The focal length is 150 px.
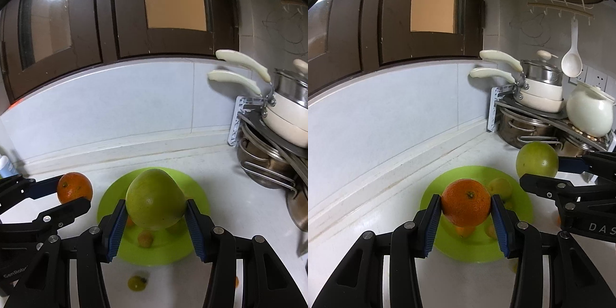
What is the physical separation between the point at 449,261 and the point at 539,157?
21.0 cm

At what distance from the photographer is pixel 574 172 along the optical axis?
131mm

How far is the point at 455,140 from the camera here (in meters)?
0.427

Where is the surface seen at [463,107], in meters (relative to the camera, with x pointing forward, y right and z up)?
(0.414, 0.004, 0.136)

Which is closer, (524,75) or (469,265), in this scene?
(469,265)

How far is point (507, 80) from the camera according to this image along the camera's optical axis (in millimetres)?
364

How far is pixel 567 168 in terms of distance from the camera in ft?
0.450

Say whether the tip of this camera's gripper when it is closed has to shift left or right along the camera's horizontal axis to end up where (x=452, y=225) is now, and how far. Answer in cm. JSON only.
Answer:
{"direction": "left", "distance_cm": 2.2}

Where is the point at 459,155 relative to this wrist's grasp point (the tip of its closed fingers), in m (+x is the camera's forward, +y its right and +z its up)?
(0.290, -0.012, 0.036)

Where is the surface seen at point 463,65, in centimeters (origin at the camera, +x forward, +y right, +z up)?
(33.5, 0.3, 23.4)

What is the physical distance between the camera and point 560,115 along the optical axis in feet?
1.154

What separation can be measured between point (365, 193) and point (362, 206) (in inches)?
1.39

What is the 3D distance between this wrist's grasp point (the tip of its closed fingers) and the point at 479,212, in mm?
30

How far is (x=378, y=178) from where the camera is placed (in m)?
0.287

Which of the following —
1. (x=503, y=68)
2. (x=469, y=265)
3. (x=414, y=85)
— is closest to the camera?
(x=469, y=265)

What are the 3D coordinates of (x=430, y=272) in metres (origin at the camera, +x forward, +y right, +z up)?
(0.176, -0.052, -0.191)

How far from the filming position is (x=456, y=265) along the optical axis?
18.8 cm

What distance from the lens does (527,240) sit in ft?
0.193

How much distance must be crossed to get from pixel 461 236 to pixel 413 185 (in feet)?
0.557

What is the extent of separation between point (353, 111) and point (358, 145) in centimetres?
7.0

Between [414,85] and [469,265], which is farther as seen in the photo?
[414,85]

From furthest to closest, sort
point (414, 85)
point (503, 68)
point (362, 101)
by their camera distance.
1. point (503, 68)
2. point (414, 85)
3. point (362, 101)

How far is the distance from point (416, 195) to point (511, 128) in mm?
326

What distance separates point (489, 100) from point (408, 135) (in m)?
0.310

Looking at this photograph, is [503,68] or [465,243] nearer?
[465,243]

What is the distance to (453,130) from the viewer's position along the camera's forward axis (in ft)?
1.395

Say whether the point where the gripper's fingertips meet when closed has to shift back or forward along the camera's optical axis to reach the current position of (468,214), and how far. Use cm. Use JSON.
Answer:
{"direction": "back", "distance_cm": 3.1}
